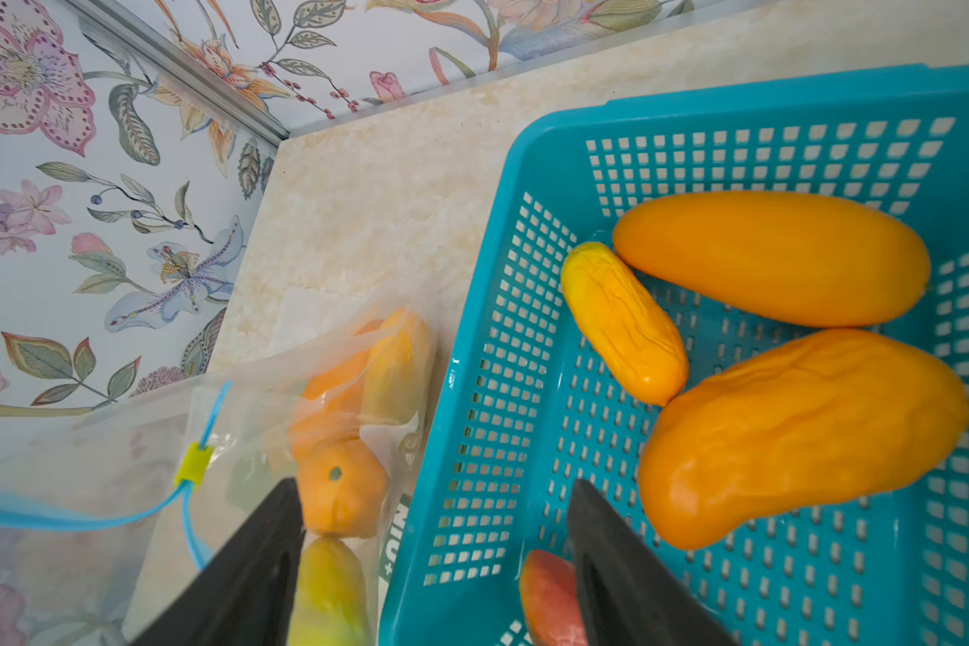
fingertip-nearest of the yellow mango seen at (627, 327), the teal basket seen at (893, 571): The yellow mango
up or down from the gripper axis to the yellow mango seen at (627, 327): Down
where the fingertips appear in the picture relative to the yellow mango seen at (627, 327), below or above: Below
